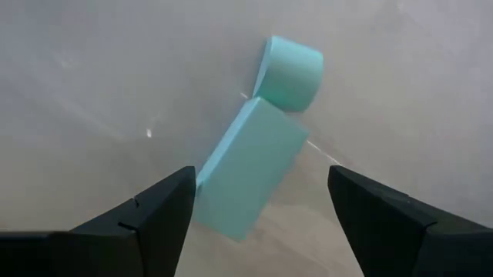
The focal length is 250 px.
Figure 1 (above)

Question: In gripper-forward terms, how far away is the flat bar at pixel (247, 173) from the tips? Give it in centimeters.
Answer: ~1.5 centimeters

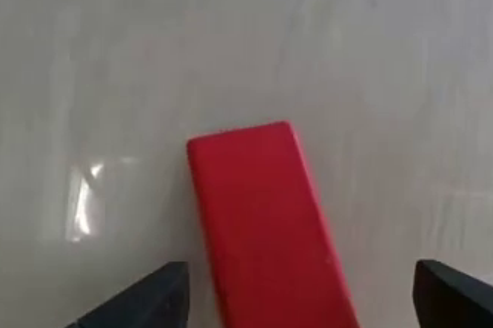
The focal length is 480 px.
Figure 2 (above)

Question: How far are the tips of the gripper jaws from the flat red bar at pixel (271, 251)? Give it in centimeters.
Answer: ~1.3 centimeters

